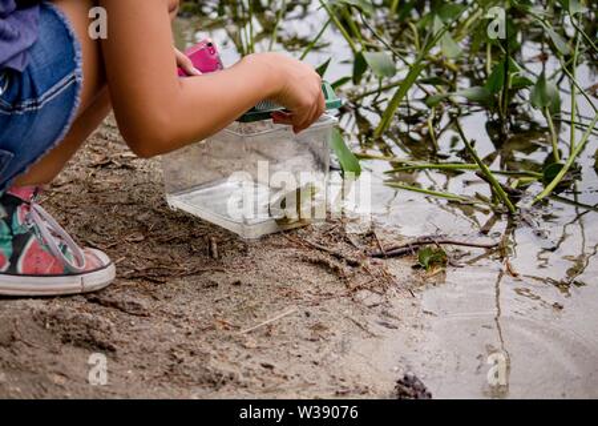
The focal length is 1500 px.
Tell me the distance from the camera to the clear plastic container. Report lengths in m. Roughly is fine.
2.1 metres
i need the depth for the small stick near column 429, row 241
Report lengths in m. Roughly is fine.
2.0 metres
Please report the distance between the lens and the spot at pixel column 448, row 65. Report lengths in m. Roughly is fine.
2.7 metres
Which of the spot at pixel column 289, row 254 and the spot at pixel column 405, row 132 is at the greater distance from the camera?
The spot at pixel column 405, row 132
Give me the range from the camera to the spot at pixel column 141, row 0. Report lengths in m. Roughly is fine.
1.7 metres
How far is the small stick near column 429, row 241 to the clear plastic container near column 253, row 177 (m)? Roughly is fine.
0.3 metres
